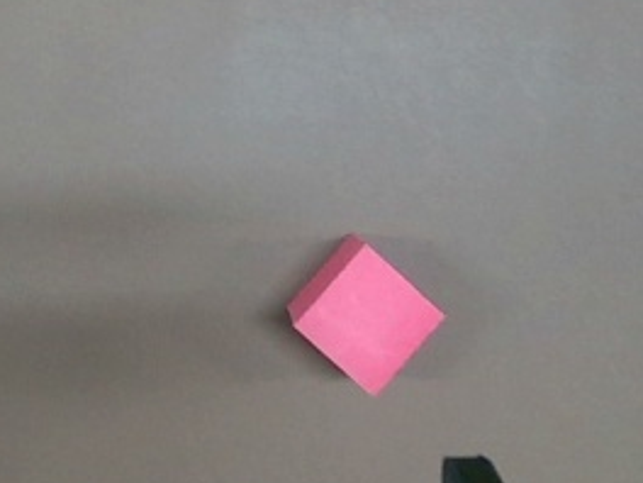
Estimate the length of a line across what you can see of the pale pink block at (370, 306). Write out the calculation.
Actual size ≈ 5.8 cm
Opposite edges: (328, 354), (399, 274)
Size in pixels = √((399 − 328)² + (354 − 274)²) = 107 px
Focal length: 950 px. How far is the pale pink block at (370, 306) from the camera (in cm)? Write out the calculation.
Distance = focal length × actual size ÷ size in pixels = 950 × 5.8 ÷ 107 = 51.5 cm
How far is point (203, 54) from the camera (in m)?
0.569
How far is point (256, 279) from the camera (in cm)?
56.7
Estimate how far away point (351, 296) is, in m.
0.511
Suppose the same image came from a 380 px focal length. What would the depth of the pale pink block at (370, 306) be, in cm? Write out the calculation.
Distance = focal length × actual size ÷ size in pixels = 380 × 5.8 ÷ 107 = 20.6 cm
